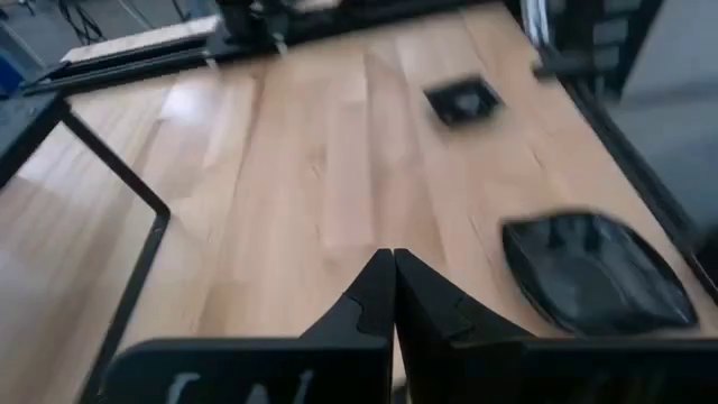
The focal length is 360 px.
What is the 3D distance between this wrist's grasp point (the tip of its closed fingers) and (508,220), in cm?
16.9

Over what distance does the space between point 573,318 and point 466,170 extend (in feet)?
0.498

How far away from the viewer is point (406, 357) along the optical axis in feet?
0.283

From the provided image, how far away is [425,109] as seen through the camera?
38.1 centimetres

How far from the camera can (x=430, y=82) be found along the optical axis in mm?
411

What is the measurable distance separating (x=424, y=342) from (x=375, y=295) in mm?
13

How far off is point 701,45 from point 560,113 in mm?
1961

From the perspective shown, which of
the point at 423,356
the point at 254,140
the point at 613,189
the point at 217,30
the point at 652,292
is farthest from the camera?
the point at 217,30

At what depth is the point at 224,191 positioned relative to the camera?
0.359 meters

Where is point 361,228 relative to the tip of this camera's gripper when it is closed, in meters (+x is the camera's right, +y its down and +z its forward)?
(-0.010, 0.000, 0.189)

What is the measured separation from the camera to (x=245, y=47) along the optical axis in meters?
0.513

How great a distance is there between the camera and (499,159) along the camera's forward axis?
319 millimetres

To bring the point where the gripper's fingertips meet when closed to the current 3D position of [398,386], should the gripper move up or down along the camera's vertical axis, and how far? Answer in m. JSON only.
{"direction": "down", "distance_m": 0.090}

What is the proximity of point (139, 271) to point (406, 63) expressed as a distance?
364 mm

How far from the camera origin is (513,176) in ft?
0.998

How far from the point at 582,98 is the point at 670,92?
5.169ft

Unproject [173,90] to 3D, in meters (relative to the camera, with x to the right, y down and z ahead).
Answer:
(-0.269, -0.165, 0.515)

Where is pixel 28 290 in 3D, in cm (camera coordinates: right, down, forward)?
(-30.1, 7.6, 32.5)

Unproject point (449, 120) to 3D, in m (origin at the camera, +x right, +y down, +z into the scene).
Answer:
(0.084, -0.082, 0.350)

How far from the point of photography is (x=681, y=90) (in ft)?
4.817

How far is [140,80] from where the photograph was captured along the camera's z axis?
55.3 centimetres

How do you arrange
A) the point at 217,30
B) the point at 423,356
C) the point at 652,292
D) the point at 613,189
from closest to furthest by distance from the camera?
the point at 423,356 → the point at 652,292 → the point at 613,189 → the point at 217,30

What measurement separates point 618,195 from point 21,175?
25.27 inches

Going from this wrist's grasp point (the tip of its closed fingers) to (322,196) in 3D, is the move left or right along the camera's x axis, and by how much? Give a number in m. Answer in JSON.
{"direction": "left", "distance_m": 0.046}

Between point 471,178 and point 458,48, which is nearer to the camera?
point 471,178

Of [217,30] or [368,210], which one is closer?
[368,210]

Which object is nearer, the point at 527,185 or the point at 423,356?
the point at 423,356
